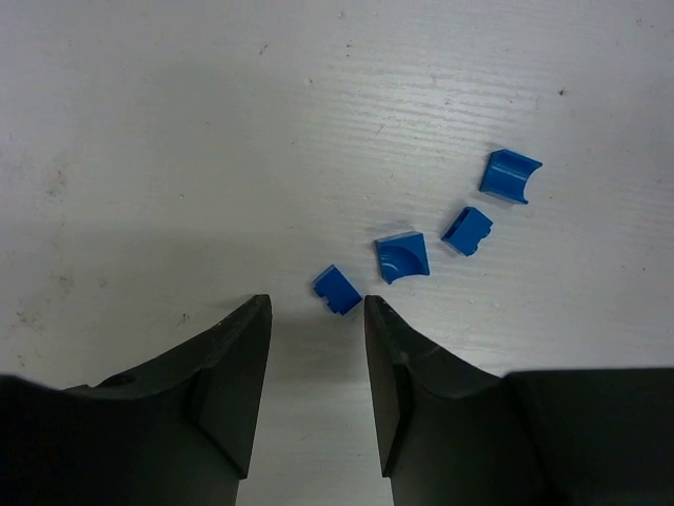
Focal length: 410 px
Operator: Which way is the tiny dark blue lego at <509, 169>, left or right of the gripper jaws?
Robot: right
Operator: Is the tiny blue brick at <471, 227> rightward of where the gripper currently is? Return a boolean.
Robot: True
Operator: How far in the gripper's pointing direction does the tiny blue brick at <471, 227> lie beyond the fingertips? (Unit: cm) Leave out the unit.
Robot: 2.1
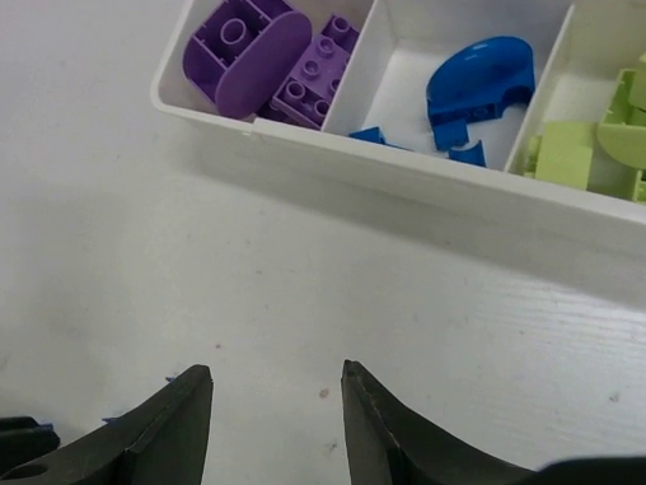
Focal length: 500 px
Operator: Which way is the white tray at <584, 41>, left or right of the gripper jaws?
Robot: right
Operator: Is the tiny dark blue lego at <487, 77> rightward of where the gripper currently is? Return a boolean.
Robot: True
Operator: How far in the gripper's pointing direction does the white tray at <584, 41> lie beyond the fingertips? (Unit: cm) Leave out the unit.
Robot: 14.5
